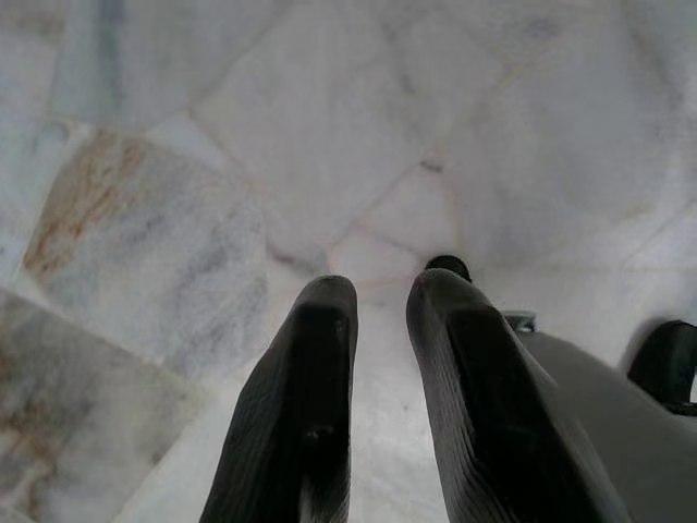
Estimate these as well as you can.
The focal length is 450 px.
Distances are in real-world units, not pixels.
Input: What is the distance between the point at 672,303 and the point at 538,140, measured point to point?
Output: roughly 11.6 inches
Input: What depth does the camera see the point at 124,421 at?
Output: roughly 27.8 inches
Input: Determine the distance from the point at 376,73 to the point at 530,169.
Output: roughly 10.4 inches
